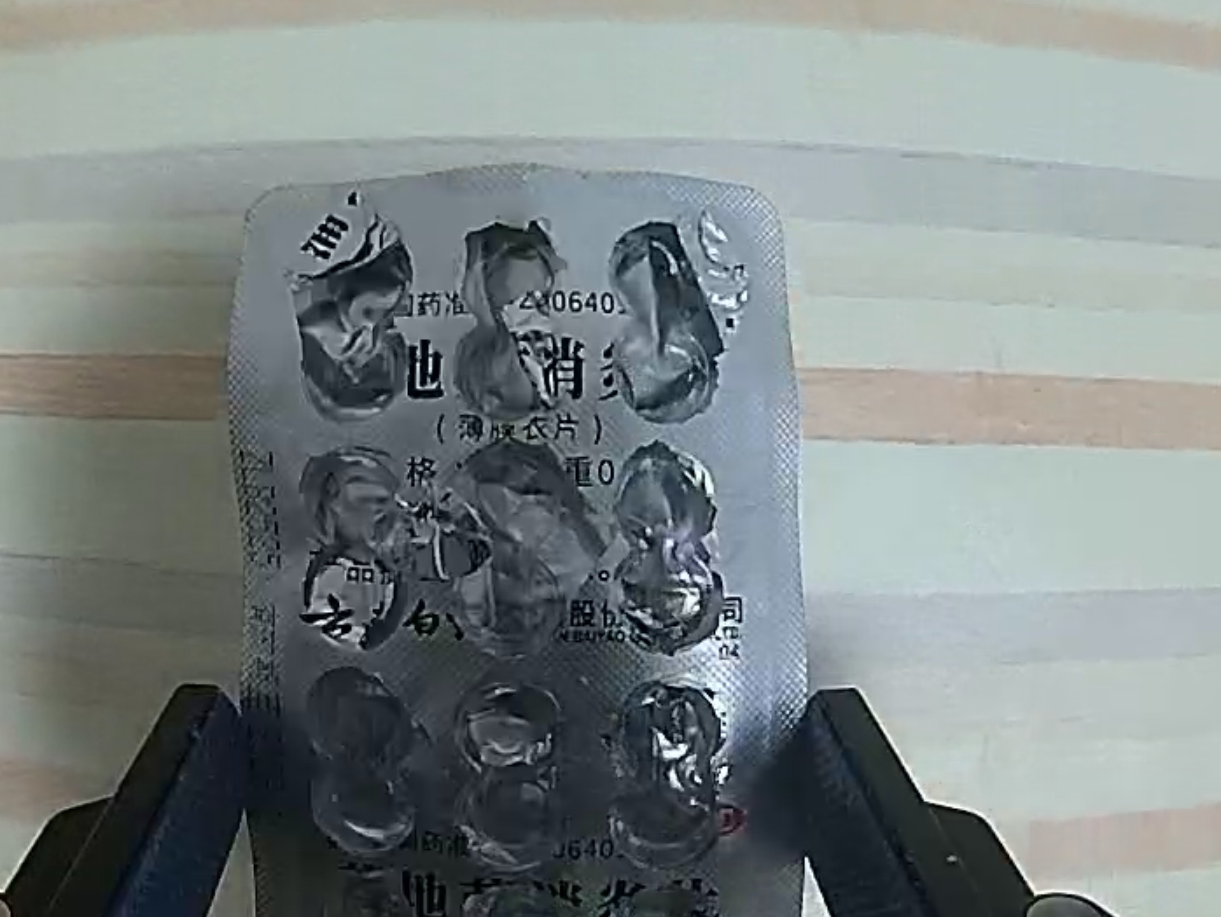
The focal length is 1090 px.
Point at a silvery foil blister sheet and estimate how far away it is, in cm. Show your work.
Location: (508, 398)
Opposite edges: (247, 648), (803, 631)
Apparent size = √((803 − 247)² + (648 − 631)²) = 556 px
Actual size ≈ 6.2 cm
Distance from the camera = focal length × actual size ÷ apparent size = 1090 × 6.2 ÷ 556 = 12.2 cm
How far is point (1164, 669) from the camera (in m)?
0.178
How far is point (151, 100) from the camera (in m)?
0.215
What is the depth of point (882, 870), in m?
0.087
